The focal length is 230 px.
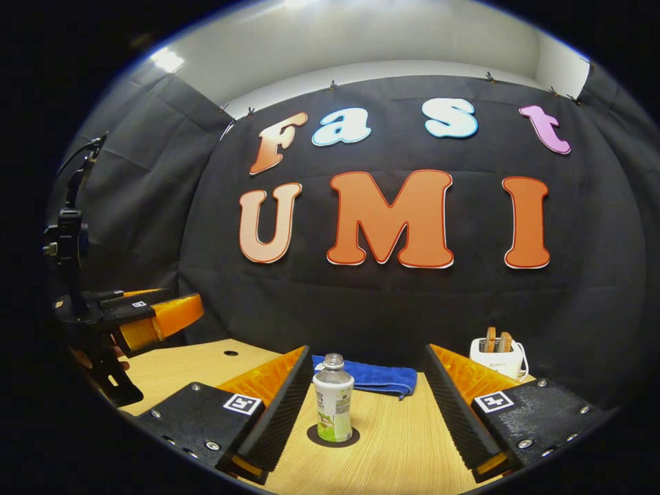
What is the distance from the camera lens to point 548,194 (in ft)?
1.269

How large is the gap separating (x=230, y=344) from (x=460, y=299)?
82.4 cm

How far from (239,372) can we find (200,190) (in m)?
0.977

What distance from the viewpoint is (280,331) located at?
691mm

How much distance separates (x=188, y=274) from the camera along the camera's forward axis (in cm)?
90.4

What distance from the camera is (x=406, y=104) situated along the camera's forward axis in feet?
2.165

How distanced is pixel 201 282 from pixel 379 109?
1121 millimetres

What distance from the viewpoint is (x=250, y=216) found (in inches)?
31.75

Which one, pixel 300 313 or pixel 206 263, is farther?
pixel 206 263

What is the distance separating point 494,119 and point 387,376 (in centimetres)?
103.2

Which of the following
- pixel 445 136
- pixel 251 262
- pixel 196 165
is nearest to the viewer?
pixel 445 136

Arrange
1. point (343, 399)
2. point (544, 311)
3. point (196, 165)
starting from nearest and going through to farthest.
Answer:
point (343, 399) < point (544, 311) < point (196, 165)

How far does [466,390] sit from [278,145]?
1.029m

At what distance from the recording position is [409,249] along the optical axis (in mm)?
548

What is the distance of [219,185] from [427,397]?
1.217m

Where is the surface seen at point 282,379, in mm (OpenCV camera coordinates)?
(-31, 84, 103)

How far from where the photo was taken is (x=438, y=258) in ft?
1.685

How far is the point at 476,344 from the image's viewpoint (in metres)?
0.396

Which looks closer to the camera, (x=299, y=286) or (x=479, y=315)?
(x=479, y=315)

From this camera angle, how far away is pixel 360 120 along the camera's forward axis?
72.3cm

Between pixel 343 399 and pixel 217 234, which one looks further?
pixel 217 234

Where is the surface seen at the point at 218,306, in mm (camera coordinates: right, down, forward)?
(-483, 271, 815)

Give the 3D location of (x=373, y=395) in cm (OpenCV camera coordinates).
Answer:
(9.1, 42.4, 42.8)
